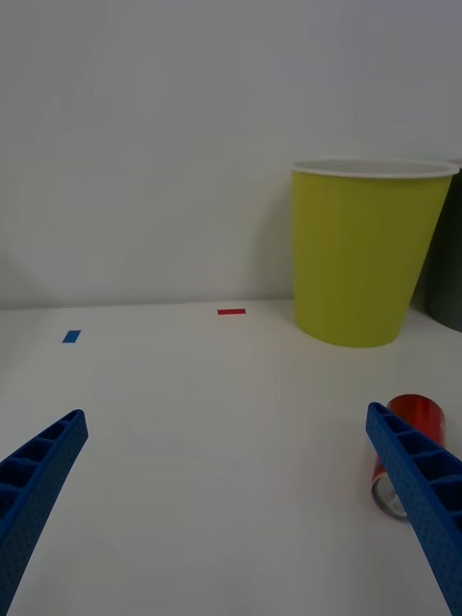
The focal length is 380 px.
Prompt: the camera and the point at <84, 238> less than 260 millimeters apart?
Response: nope

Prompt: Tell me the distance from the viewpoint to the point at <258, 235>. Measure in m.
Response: 0.614 meters

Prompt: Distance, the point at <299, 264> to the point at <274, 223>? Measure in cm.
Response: 11.6 centimeters

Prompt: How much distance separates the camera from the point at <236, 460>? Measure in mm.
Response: 345 millimeters

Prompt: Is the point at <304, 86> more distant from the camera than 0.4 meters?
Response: yep

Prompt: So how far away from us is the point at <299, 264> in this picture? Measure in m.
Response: 0.522 meters

